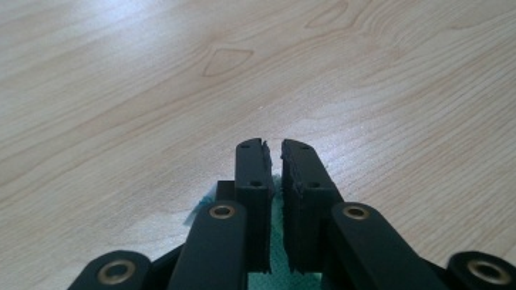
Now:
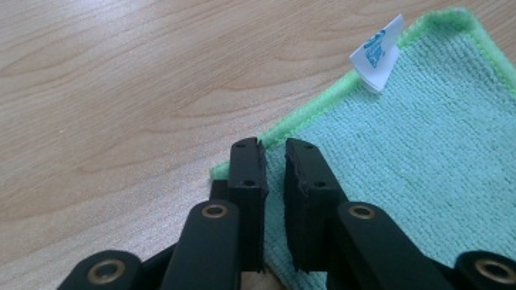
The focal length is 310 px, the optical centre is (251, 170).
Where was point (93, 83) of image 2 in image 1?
[32, 206]
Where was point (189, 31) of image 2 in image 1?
[134, 145]
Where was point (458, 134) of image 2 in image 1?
hidden
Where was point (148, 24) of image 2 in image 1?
[95, 138]
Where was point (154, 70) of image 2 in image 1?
[94, 190]
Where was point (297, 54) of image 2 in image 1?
hidden
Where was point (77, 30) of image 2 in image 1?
[25, 146]
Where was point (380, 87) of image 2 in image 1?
hidden
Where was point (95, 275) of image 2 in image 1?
on the gripper
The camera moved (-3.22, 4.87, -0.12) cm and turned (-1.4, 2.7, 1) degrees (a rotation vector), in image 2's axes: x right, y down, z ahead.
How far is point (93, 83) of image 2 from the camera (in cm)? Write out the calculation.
Match in image 1: (32, 206)
Lens distortion: small
Corrected for the turn = (32, 206) rotated by (1.4, -2.7, -1) degrees = (11, 204)
Shift in y = 204 - 83 = 121 px
Pixels from centre = 204 - 170 = 34 px
Depth = (focal length * move down - pixels from centre * move ahead) / shift = (310 * 4.87 - 34 * (-0.12)) / 121 = (1509.7 - (-4.08)) / 121 = 1513.78 / 121 = 12.5 cm
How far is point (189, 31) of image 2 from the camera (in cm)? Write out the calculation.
Match in image 1: (134, 145)
Lens distortion: small
Corrected for the turn = (134, 145) rotated by (1.4, -2.7, -1) degrees = (116, 139)
Shift in y = 139 - 31 = 108 px
Pixels from centre = 139 - 170 = -31 px
Depth = (focal length * move down - pixels from centre * move ahead) / shift = (310 * 4.87 - (-31) * (-0.12)) / 108 = (1509.7 - 3.72) / 108 = 1505.98 / 108 = 13.9 cm
